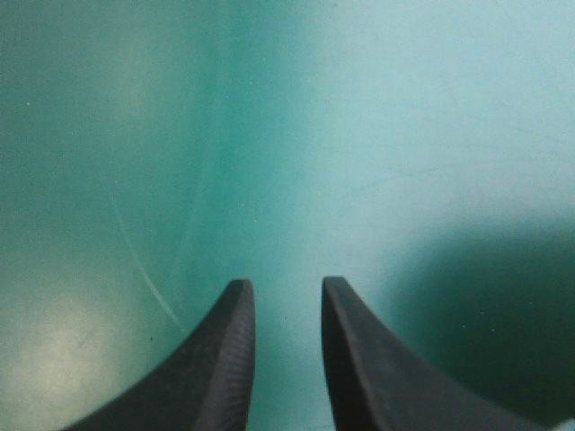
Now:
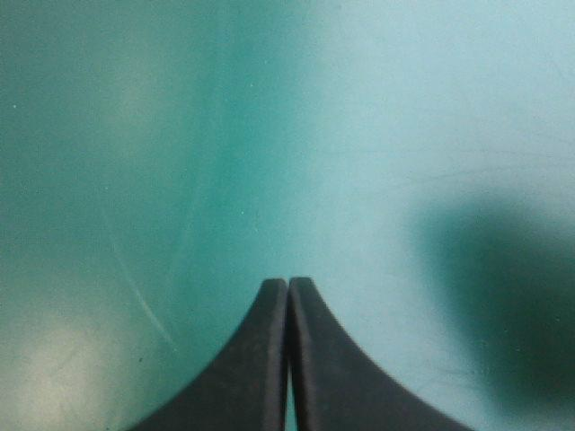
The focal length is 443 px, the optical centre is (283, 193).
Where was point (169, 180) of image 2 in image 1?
[174, 174]
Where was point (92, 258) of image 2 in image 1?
[104, 247]
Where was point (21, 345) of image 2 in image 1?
[41, 327]
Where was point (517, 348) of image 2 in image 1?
[494, 328]
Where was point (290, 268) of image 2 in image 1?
[287, 257]
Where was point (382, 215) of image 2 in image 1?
[372, 207]
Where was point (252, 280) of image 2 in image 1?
[251, 267]
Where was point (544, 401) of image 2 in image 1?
[517, 376]
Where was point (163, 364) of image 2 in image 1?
[172, 343]
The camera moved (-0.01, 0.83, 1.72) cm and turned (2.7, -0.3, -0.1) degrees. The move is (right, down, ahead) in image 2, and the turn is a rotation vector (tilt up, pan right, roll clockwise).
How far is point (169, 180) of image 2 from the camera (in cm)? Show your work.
Same point in image 1: (174, 174)
Lens distortion: small
With the camera's turn undone = (174, 174) rotated by (-2.7, 0.3, 0.1) degrees = (177, 195)
Parallax in y = 195 - 180 = 15 px
Pixels from centre = 195 - 193 = 2 px
Depth = (focal length · move down - pixels from centre · move ahead) / parallax = (443 · 0.83 - 2 · 1.72) / 15 = (367.69 - 3.44) / 15 = 364.25 / 15 = 24.3 cm
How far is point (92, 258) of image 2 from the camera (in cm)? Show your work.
Same point in image 1: (104, 247)
Lens distortion: small
With the camera's turn undone = (104, 247) rotated by (-2.7, 0.3, 0.1) degrees = (105, 268)
Parallax in x = 105 - 92 = 13 px
Pixels from centre = 105 - 283 = -178 px
Depth = (focal length · move right - pixels from centre · move ahead) / parallax = (443 · (-0.01) - (-178) · 1.72) / 13 = (-4.43 - (-306.16)) / 13 = 301.73 / 13 = 23.2 cm
